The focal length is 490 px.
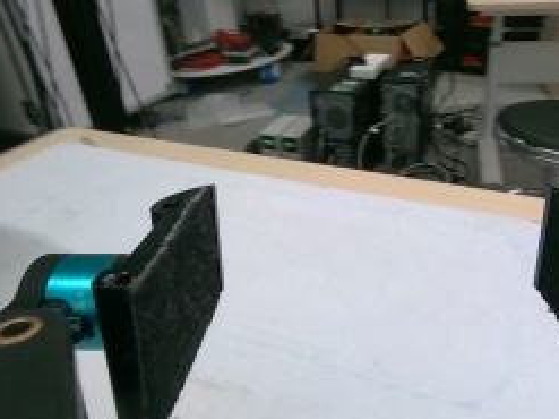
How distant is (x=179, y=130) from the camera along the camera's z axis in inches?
95.46

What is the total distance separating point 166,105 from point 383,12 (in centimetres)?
148.3

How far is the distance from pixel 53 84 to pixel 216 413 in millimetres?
1244

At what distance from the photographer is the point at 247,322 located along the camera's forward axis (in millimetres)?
352

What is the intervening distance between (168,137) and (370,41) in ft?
3.710

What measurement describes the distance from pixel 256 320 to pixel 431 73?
5.314ft

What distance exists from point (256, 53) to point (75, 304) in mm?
3050

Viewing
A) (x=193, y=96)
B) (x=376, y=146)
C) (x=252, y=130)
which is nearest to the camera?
(x=376, y=146)

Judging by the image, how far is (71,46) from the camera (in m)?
1.392

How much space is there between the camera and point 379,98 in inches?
69.64

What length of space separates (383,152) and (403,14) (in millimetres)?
1587

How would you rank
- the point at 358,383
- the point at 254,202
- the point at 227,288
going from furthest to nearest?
the point at 254,202
the point at 227,288
the point at 358,383

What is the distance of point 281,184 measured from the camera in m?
0.518

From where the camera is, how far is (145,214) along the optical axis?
1.643 feet

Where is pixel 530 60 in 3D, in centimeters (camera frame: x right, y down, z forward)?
(90.1, -53.7, 166.9)

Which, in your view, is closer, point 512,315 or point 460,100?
point 512,315

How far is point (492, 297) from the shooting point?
1.112ft

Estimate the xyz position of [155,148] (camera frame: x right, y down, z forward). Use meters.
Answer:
(-0.163, -0.082, 0.671)

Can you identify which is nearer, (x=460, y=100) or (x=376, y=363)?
(x=376, y=363)

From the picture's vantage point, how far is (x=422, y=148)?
1.835m

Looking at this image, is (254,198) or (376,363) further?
(254,198)

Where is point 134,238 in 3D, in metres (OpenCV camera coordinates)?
(-0.131, 0.027, 0.464)

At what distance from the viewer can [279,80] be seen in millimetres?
2926
